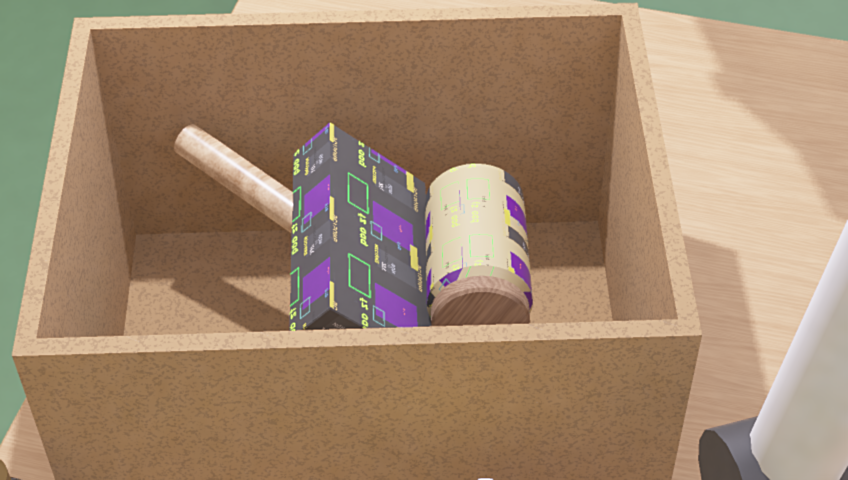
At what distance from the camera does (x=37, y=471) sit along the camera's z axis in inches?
42.49

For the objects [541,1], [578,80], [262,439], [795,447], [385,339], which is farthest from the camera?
[541,1]

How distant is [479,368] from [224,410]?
159 millimetres

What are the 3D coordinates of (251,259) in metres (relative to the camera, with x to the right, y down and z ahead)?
(-0.138, 0.016, 1.207)

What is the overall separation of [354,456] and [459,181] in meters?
0.212

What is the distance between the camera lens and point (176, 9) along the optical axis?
8.672 feet

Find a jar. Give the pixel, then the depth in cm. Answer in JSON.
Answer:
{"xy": [477, 249], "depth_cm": 99.7}

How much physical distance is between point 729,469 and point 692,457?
0.794 feet

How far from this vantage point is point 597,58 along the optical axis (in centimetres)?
109.9

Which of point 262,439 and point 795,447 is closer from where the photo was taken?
point 795,447

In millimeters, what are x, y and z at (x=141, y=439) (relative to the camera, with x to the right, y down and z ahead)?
(-176, 124, 939)

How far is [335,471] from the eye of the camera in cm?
97.4

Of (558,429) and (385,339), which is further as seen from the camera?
(558,429)

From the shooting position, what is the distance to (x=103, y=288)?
3.556 ft

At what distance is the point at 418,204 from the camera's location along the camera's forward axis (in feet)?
3.566

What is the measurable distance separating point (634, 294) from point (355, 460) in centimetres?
23.2

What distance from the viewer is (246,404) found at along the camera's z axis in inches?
36.03

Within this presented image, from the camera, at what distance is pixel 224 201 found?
120.0 centimetres
